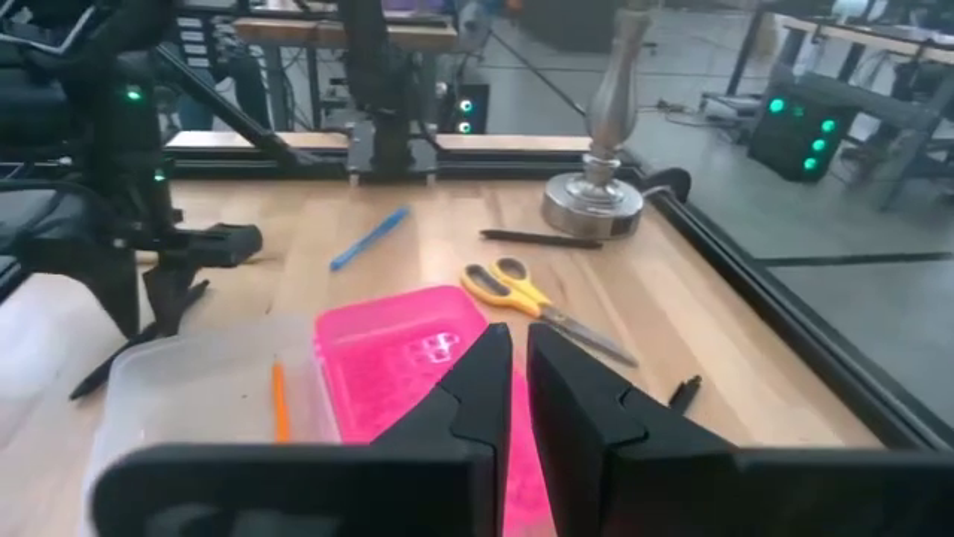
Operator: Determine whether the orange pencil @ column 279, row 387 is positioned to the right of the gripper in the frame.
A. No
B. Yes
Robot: A. No
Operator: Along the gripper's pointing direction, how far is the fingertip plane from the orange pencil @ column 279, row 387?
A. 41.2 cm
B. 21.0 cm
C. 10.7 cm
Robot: B. 21.0 cm
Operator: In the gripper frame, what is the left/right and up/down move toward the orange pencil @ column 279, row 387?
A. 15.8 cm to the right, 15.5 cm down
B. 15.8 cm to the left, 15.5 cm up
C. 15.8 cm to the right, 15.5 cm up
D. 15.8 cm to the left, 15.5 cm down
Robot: D. 15.8 cm to the left, 15.5 cm down
